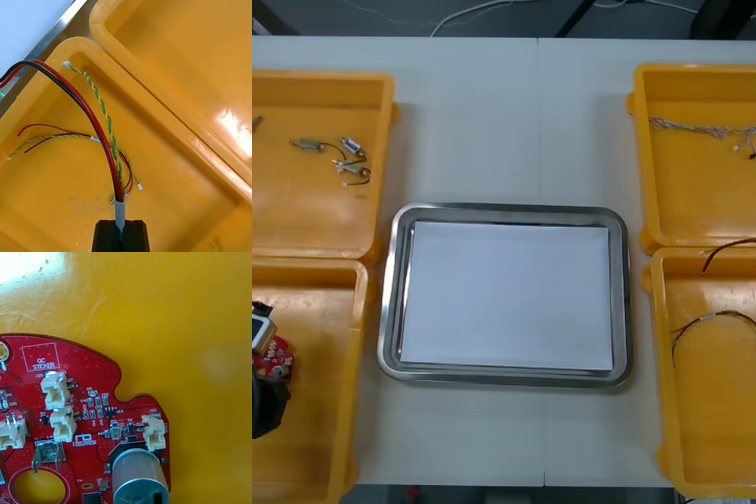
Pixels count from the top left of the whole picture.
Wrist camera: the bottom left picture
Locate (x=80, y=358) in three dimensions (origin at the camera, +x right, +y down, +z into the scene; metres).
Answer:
(-0.013, -0.005, 0.077)

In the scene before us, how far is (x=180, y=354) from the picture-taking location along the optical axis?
93 millimetres

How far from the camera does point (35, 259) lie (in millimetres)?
84

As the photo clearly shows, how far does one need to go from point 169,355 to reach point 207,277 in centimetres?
2.6

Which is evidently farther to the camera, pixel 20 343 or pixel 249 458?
pixel 249 458

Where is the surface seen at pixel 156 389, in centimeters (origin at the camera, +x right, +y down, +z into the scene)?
(1.0, 0.4, 9.5)

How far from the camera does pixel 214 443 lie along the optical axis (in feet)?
0.329

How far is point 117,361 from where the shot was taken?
9.2 centimetres

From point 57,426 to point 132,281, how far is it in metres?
0.049

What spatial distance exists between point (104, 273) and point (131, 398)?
3.9 cm

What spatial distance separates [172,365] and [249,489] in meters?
0.058

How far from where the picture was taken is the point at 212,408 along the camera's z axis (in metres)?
0.097

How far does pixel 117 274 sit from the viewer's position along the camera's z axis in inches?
3.40

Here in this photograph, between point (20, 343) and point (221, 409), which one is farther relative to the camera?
point (221, 409)

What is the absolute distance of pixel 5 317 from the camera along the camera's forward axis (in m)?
0.087

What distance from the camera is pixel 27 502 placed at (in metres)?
0.097
